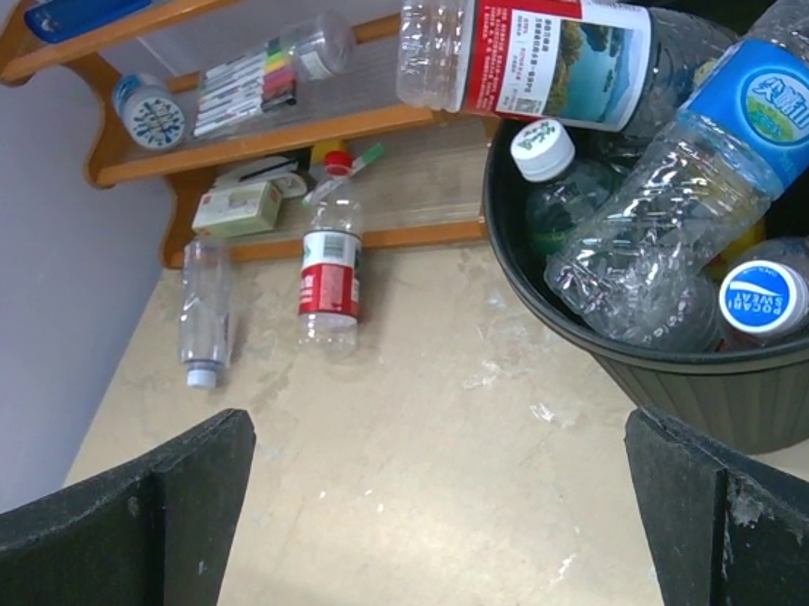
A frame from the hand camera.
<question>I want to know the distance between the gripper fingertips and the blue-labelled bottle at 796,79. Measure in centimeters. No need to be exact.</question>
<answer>23 cm</answer>
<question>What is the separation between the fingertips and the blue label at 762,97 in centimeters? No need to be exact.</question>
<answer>22 cm</answer>
